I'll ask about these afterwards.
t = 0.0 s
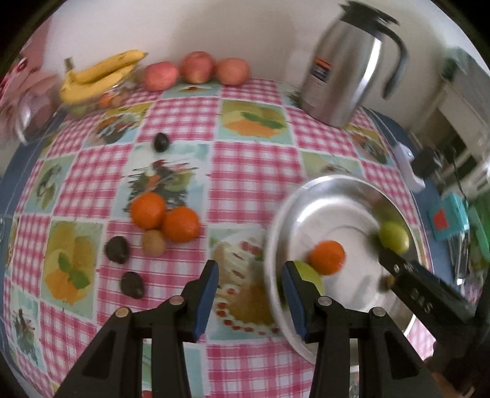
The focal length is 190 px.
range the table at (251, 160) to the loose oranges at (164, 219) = 137 millimetres
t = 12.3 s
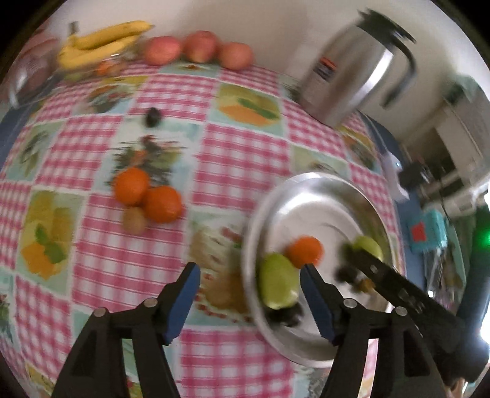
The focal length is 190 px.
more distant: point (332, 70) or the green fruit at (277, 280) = point (332, 70)
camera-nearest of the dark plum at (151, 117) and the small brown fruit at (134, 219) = the small brown fruit
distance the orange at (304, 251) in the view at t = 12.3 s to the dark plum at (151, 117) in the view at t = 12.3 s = 239 millimetres
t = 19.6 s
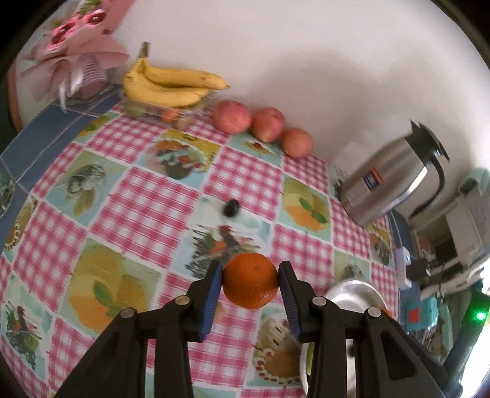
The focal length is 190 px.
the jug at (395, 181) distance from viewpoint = 289 millimetres
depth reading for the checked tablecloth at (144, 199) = 234 millimetres
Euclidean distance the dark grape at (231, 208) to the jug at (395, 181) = 326 millimetres
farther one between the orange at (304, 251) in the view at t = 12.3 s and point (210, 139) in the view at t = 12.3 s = point (210, 139) in the view at t = 12.3 s
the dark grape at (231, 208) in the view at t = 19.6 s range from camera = 259 millimetres
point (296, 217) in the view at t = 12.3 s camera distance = 220 millimetres
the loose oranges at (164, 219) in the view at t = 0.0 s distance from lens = 168 millimetres
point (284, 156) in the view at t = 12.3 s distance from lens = 251 millimetres
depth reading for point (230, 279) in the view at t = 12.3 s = 176 millimetres
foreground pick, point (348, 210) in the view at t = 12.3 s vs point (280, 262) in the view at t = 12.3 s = point (280, 262) in the view at t = 12.3 s
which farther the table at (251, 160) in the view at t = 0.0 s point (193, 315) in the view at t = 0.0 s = the table at (251, 160) in the view at t = 0.0 s
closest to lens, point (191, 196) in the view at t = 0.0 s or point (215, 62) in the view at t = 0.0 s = point (191, 196) in the view at t = 0.0 s
